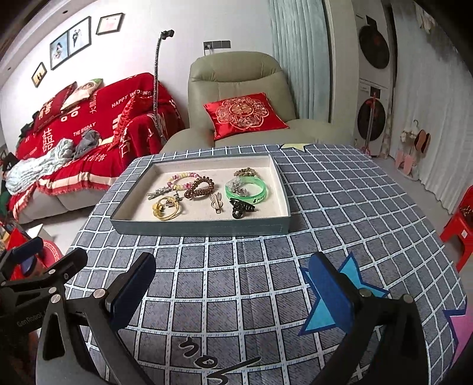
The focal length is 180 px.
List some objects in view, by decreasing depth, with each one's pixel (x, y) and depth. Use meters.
- green leather armchair: [212, 78], 1.086 m
- red embroidered pillow: [254, 112], 0.942 m
- red embroidered pillow: [139, 104], 0.914 m
- red blanket: [99, 168], 0.896 m
- pink beaded bracelet: [171, 184], 0.355 m
- metal hair clip: [162, 191], 0.352 m
- brown coiled hair tie: [192, 192], 0.329 m
- gold bracelet: [158, 208], 0.312 m
- gray shallow box: [134, 215], 0.310 m
- metal hair clip: [217, 203], 0.309 m
- green silicone bracelet: [254, 199], 0.303 m
- black hair claw clip: [240, 207], 0.286 m

